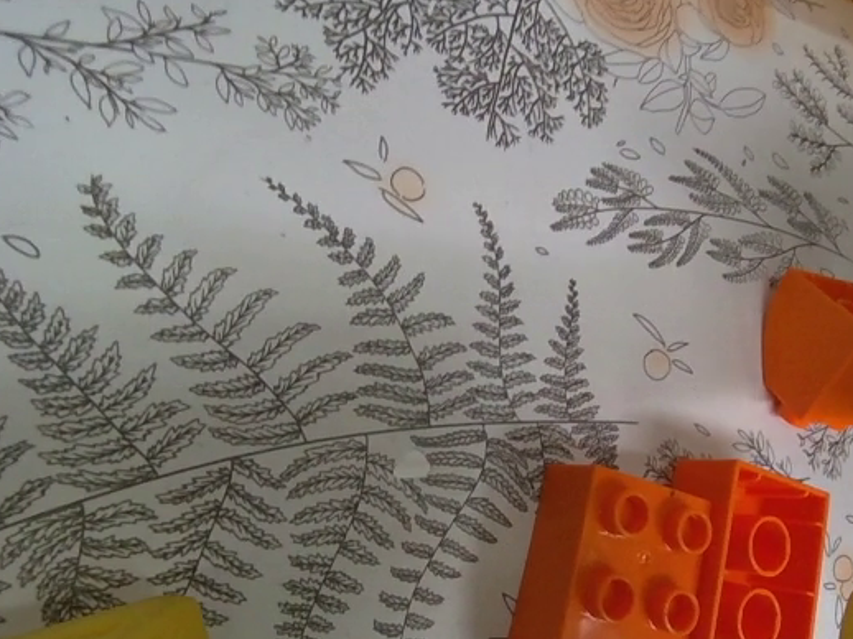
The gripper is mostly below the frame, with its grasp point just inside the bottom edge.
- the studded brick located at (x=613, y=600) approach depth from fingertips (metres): 0.024
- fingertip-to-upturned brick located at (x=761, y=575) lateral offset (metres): right: 0.053
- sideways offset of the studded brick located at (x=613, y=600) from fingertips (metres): right: 0.018
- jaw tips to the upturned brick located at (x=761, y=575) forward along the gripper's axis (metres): 0.039
